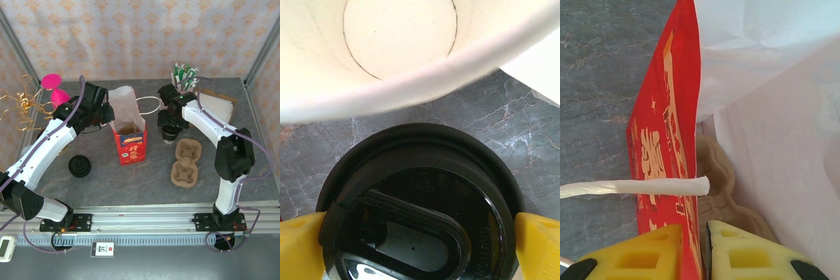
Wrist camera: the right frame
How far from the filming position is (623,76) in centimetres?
34.2

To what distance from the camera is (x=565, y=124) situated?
0.996 ft

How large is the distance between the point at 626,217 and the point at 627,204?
0.054 feet

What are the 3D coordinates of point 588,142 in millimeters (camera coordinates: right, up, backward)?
(-144, -3, -310)

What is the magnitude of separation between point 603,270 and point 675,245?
0.021m

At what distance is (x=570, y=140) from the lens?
302 millimetres

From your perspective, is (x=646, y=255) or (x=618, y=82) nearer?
(x=646, y=255)

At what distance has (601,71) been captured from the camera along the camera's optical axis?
33.2 cm

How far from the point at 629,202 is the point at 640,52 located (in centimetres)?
21.4

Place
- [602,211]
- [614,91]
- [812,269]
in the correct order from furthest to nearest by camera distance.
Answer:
1. [614,91]
2. [602,211]
3. [812,269]

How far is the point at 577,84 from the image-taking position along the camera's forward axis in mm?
318

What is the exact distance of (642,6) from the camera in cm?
37.2

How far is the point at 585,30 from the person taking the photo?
13.15 inches

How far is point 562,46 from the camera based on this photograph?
31.9 cm

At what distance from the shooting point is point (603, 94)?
12.90 inches

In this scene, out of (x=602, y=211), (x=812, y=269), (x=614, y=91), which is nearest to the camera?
(x=812, y=269)

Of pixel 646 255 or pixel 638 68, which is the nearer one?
pixel 646 255

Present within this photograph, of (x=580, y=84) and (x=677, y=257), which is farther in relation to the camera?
(x=580, y=84)

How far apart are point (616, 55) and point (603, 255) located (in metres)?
0.331

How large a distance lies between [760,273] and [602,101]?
31.6 cm

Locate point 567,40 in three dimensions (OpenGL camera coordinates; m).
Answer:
(-0.179, 0.135, -0.323)

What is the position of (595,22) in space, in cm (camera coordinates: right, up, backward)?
(-14.9, 16.6, -34.1)

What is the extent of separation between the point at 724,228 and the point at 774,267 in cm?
2.5
